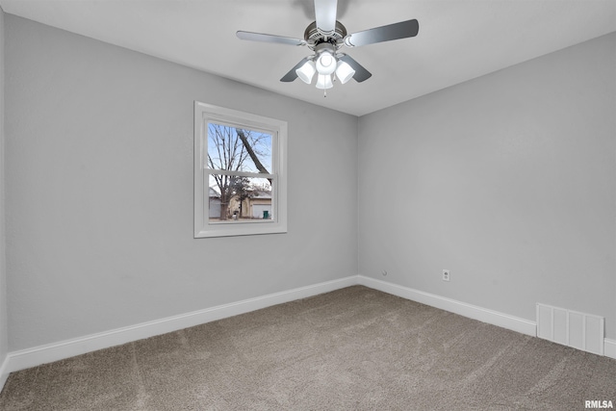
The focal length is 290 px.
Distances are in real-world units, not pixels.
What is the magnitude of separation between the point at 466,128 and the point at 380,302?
216 centimetres

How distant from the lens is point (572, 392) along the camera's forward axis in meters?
1.78

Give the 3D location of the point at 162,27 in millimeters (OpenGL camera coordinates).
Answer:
(-1084, 1324, -2131)

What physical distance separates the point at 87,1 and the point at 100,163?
43.3 inches

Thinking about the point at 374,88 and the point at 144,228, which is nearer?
the point at 144,228

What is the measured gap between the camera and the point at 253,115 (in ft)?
10.3

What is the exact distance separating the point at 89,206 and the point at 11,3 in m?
1.40

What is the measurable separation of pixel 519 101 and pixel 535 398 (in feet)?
7.81

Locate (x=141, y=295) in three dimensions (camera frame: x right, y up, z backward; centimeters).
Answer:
(-144, -77, -247)

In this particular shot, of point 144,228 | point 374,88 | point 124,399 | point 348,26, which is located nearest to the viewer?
point 124,399

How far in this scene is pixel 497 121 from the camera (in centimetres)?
279

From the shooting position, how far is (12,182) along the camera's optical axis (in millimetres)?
1988

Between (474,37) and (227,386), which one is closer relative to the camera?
(227,386)

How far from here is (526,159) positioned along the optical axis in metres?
2.60

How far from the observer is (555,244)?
244cm

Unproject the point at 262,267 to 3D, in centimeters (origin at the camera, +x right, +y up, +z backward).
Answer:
(-51, -69, -323)

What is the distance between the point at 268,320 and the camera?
2889 mm

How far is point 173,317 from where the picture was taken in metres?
2.64

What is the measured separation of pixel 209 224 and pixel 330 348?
5.33 feet

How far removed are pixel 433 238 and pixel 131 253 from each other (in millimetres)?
3081

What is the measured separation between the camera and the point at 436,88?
3.19 metres

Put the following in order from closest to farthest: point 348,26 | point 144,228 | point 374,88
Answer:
point 348,26 < point 144,228 < point 374,88
